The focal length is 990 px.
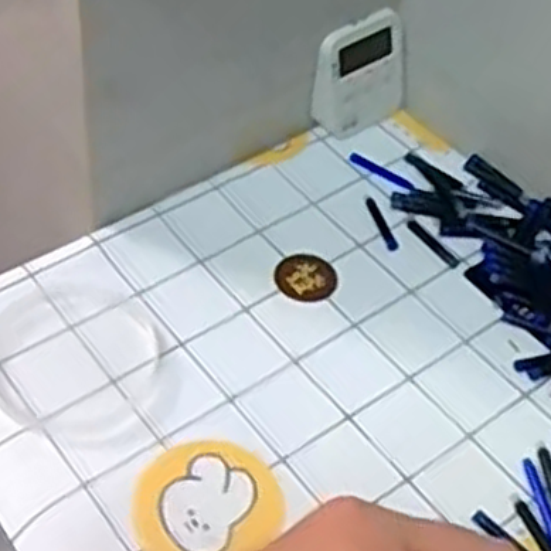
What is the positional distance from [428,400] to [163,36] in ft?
1.034

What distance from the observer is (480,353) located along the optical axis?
2.037 ft

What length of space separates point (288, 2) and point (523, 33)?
0.166 metres

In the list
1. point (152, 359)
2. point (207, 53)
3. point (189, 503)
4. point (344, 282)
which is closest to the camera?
point (189, 503)

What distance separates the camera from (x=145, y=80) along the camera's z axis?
28.36 inches

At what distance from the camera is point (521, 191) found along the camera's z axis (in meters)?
0.707

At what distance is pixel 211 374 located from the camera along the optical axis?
58.8 centimetres

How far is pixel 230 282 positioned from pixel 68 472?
0.165m

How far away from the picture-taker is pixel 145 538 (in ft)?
1.694

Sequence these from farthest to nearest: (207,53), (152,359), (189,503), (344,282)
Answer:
(207,53), (344,282), (152,359), (189,503)

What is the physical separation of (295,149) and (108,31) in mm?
160

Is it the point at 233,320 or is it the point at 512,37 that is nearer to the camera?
the point at 233,320

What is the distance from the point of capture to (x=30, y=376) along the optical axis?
0.572 m

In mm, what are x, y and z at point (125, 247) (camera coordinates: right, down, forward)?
(-98, -18, 641)

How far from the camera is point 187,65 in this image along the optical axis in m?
0.726

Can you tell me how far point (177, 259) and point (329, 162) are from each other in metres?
0.147

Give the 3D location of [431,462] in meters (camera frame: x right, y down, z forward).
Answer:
(0.086, 0.103, 0.564)

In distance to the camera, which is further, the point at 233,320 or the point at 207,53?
the point at 207,53

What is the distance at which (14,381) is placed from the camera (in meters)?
0.569

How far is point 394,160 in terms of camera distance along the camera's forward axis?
0.731 metres

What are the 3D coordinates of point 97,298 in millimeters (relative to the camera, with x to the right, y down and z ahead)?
(-110, 14, 608)

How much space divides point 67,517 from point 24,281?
0.521 ft

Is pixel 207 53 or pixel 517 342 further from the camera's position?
pixel 207 53
